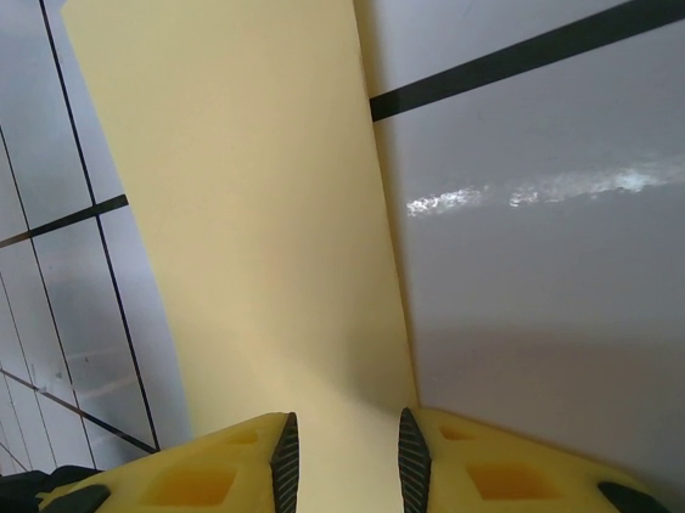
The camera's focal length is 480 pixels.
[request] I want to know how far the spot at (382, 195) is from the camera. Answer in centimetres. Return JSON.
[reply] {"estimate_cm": 8.6}
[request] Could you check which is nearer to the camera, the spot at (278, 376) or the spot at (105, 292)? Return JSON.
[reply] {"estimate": "spot at (278, 376)"}
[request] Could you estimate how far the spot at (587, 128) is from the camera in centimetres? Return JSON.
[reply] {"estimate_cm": 6.1}
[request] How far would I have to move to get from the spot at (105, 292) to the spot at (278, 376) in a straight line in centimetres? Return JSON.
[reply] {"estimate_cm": 10.8}
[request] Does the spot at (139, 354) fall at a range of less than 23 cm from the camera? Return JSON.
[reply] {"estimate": true}
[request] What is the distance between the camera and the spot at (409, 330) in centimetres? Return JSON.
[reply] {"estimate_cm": 8.9}
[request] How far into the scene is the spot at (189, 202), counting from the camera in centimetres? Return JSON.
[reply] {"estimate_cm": 13.1}
